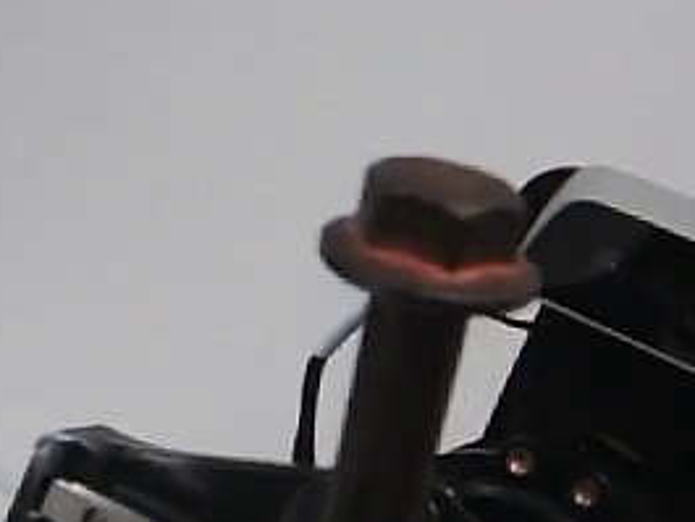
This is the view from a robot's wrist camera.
What is the depth value of point [119, 371] (cm)? Return JSON.
=> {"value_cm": 76.3}
Which is nearest the camera out of point [56, 368] and point [465, 72]? Return JSON.
=> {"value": "point [465, 72]"}
Which is farther from the spot the photo was taken from, point [392, 407] or point [224, 82]? Return JSON.
=> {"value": "point [224, 82]"}
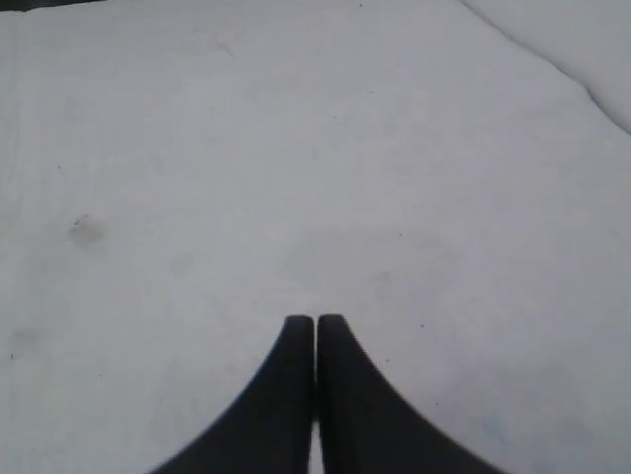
What is the depth value of point [487, 58] (cm)? Return JSON.
=> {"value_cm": 40.3}
Which is nearest the camera out of point [495, 45] and point [430, 141]? Return JSON.
=> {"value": "point [430, 141]"}
Which is farther from the spot the photo was taken from, point [513, 214] or point [572, 436]? Return JSON.
=> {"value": "point [513, 214]"}
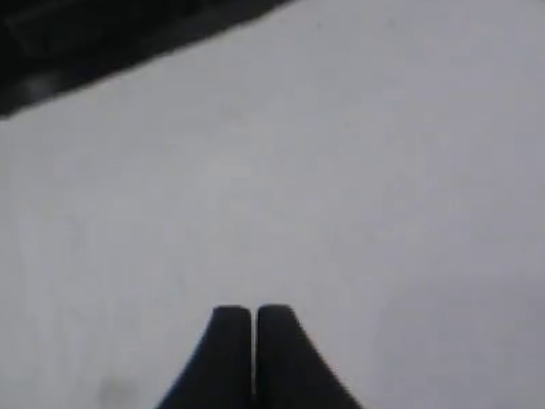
What is the depth value of point [203, 214] (cm)? Return JSON.
=> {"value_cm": 38.3}
Which is nearest the camera out of point [409, 47] and point [367, 201]? Return JSON.
=> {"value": "point [367, 201]"}
Which is farther from the spot the photo was taken from, point [139, 100] or point [529, 243]? Return JSON.
=> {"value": "point [139, 100]"}
